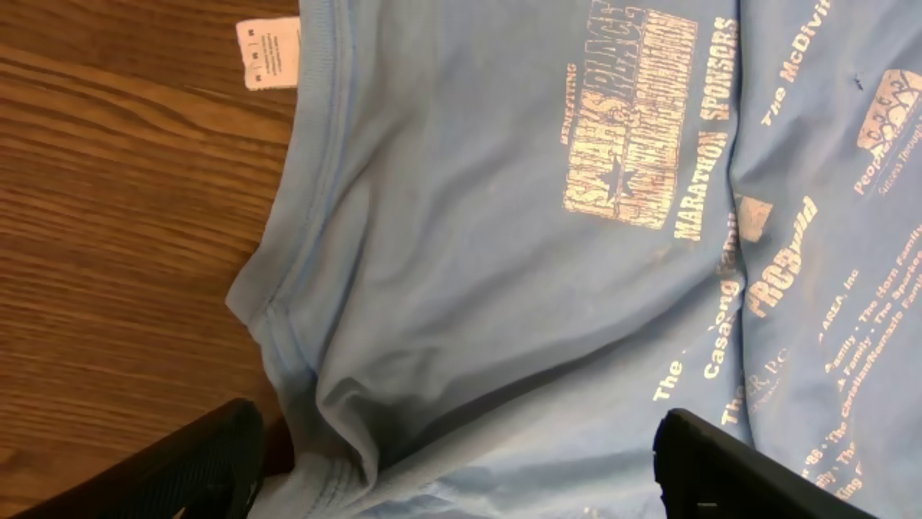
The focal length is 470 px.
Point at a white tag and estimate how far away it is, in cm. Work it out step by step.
Location: (267, 52)
Endpoints: (243, 56), (299, 51)
Span in the image = √((299 − 243)² + (56 − 51)²) = 56 px
Actual span ≈ 2.2 cm
Distance from the camera = focal length × actual span / span in the image = 470 × 2.2 / 56 = 18.5 cm
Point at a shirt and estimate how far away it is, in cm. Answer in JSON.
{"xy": [548, 289], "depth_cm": 21.4}
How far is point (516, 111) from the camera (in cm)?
20.0
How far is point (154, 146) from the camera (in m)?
0.19
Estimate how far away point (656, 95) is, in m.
0.21
